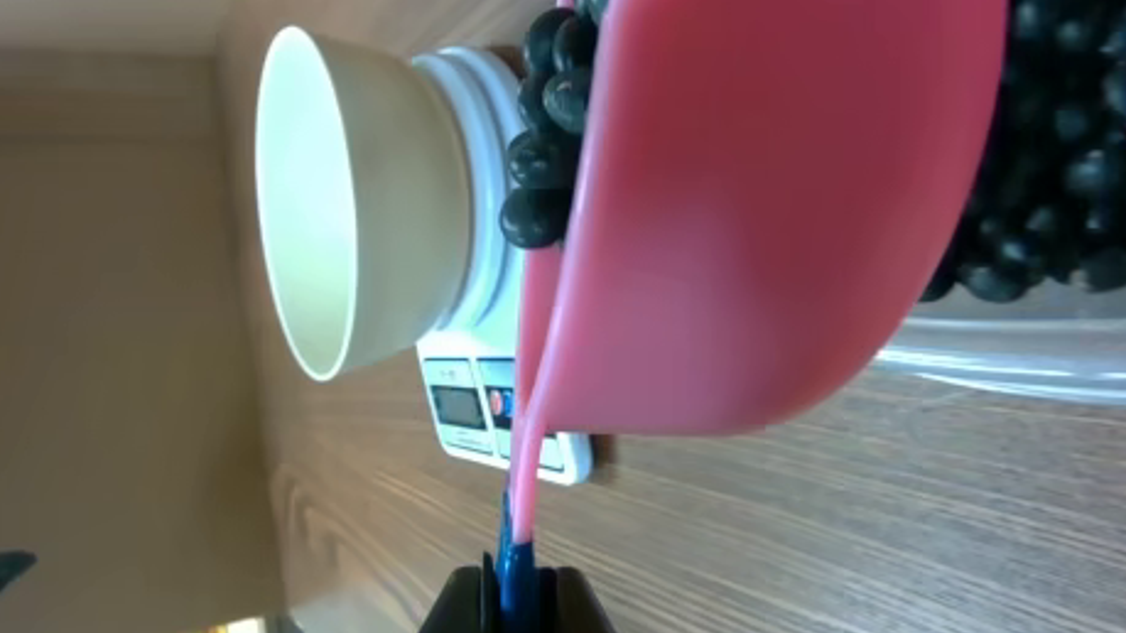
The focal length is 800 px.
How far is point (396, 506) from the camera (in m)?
0.64
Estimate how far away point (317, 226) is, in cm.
45.5
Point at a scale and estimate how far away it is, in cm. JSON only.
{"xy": [467, 349], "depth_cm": 42.7}
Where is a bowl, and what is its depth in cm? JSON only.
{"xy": [364, 182], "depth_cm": 31.4}
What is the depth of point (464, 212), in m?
0.36
